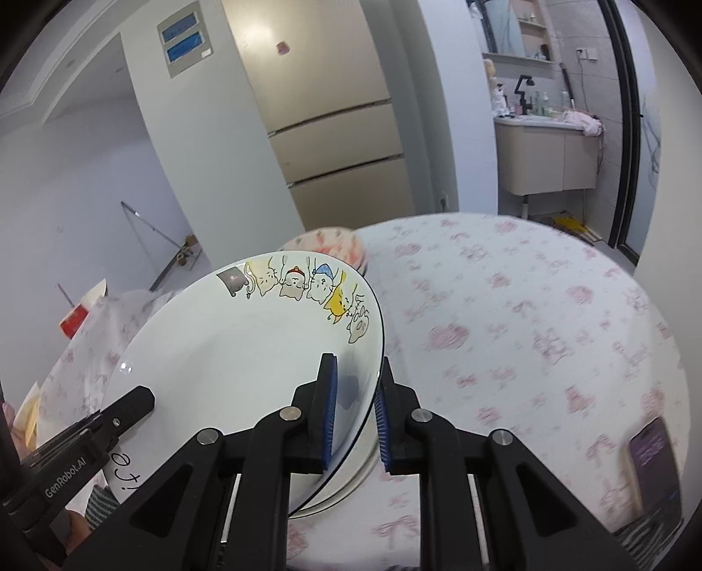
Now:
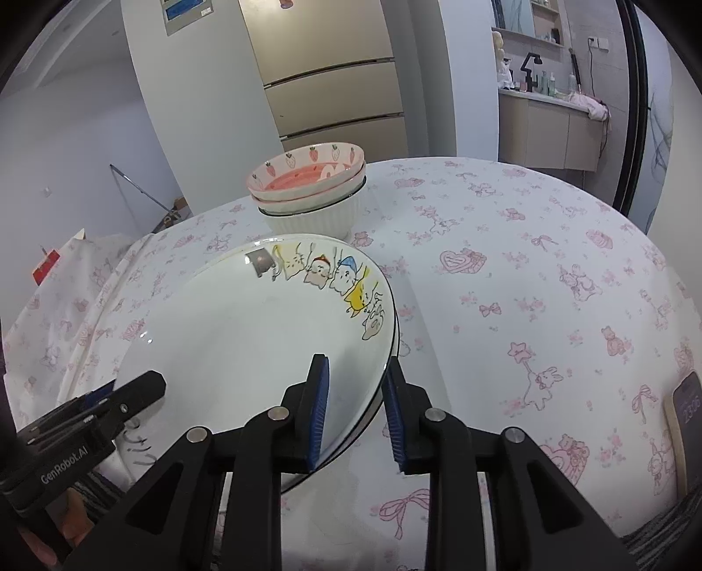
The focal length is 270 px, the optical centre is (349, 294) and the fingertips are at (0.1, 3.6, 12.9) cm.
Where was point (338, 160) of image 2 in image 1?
[343, 245]
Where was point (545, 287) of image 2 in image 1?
[518, 355]
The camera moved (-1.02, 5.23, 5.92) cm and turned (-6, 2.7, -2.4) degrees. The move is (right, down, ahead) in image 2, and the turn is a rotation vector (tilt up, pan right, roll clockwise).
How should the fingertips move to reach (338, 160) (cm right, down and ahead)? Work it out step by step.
Same point in image 1: (343, 245)
Lens distortion: too large to triangulate
Estimated depth ≈ 28.5 cm
Right of the camera ≈ -1.3 cm
Down from the camera ≈ -15.5 cm
Offset = (right, down, depth) - fingertips = (-1.3, -15.5, 28.5) - (0.1, 3.6, 12.9) = (-1.4, -19.1, 15.6) cm
Between the fingers? no
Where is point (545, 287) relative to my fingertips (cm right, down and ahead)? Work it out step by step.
Same point in image 1: (518, 355)
Lens distortion: too large to triangulate
Estimated depth ≈ 19.3 cm
Right of the camera ≈ 17.4 cm
Down from the camera ≈ -0.7 cm
Offset = (right, down, depth) - fingertips = (17.4, -0.7, 19.3) - (0.1, 3.6, 12.9) = (17.3, -4.3, 6.4) cm
Between the fingers? no
